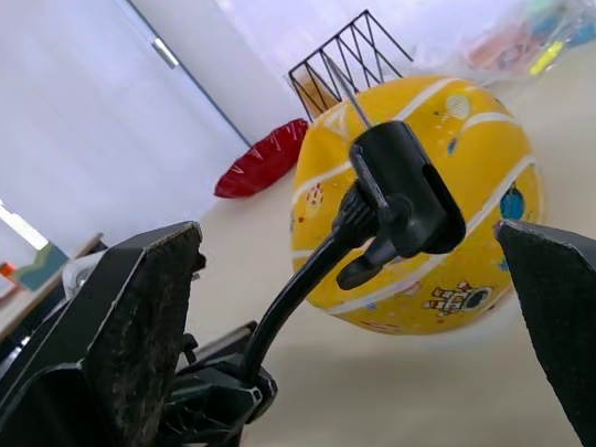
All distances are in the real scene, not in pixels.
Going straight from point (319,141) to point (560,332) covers 0.254m.
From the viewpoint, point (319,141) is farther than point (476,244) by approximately 0.100m.
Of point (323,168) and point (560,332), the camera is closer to point (560,332).
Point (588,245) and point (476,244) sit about 0.148m from each other.
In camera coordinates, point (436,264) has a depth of 0.220m.
